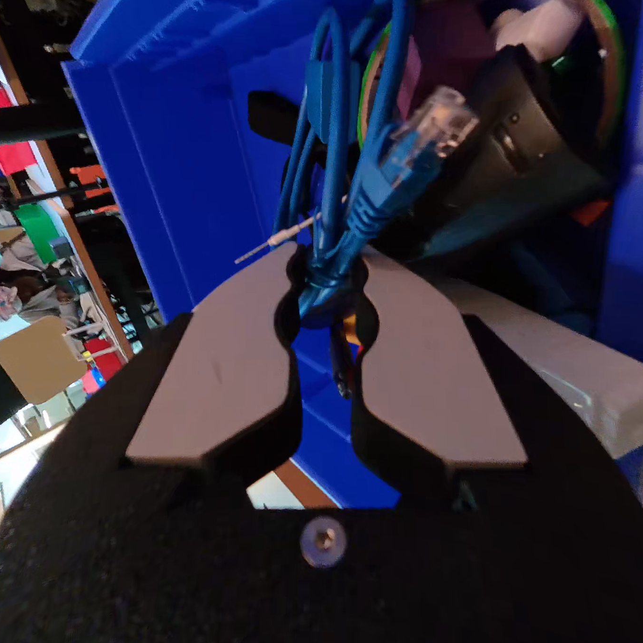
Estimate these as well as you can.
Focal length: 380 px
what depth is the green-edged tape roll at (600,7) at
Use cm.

Around 9 centimetres.

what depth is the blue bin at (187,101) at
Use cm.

Around 26 centimetres.

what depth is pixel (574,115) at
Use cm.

Around 11 centimetres.

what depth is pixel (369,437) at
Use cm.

Around 7 centimetres.

